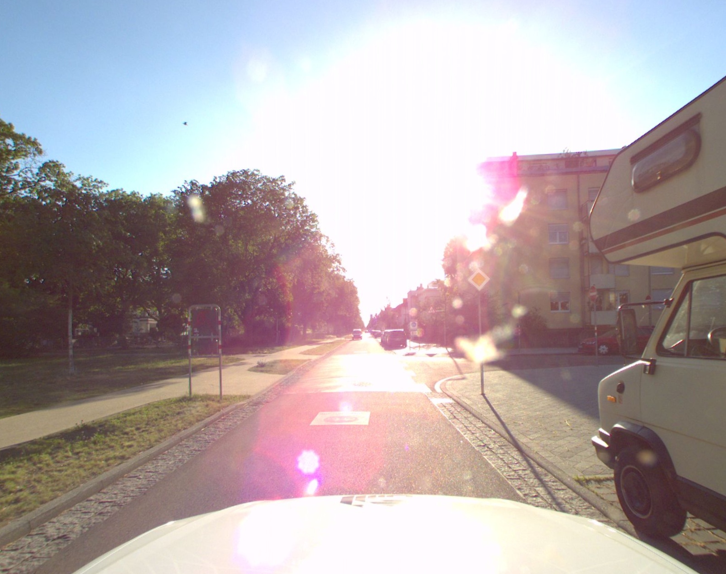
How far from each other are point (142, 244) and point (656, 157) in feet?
165

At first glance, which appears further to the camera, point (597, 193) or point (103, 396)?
point (103, 396)

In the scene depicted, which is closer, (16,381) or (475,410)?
(475,410)

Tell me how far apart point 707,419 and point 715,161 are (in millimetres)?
1437

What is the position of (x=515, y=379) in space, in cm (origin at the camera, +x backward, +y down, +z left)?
(-1275, 272, -448)

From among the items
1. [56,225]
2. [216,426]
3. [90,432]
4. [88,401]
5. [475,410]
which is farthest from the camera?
[56,225]

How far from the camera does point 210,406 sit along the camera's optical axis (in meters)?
9.16

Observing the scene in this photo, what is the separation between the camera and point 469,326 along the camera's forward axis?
3337 centimetres

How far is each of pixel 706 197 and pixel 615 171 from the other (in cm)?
96

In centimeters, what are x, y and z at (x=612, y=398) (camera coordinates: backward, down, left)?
(-354, 91, -206)

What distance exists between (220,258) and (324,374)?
48.5 ft

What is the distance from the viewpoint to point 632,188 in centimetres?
304

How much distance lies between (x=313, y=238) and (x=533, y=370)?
21737mm

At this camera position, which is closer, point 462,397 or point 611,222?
point 611,222

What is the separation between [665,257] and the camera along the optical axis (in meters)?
2.90

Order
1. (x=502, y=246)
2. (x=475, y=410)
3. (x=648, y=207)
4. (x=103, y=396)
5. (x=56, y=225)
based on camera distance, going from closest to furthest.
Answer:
(x=648, y=207) < (x=475, y=410) < (x=103, y=396) < (x=56, y=225) < (x=502, y=246)

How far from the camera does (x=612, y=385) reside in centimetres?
355

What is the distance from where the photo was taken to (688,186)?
254 centimetres

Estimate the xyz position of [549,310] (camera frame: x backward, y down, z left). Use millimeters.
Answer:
(-34964, 1958, -14866)

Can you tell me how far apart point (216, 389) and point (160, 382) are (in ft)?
8.24

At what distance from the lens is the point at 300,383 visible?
44.8 feet

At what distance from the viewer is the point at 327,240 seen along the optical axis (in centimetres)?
3476

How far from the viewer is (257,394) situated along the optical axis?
38.7 ft
